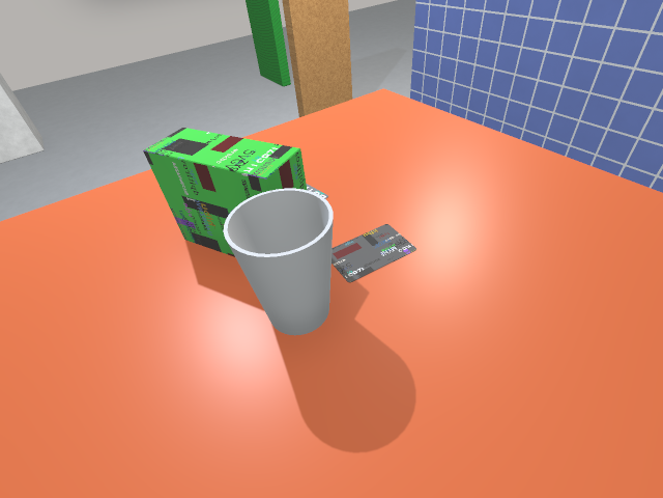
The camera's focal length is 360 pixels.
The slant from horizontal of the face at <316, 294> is 83 degrees.
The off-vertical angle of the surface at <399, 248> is 90 degrees.
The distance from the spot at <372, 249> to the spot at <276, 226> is 12.2 cm.
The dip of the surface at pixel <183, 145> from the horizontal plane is 0 degrees.
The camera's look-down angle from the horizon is 42 degrees.
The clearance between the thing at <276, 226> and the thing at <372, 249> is 2.7 cm.
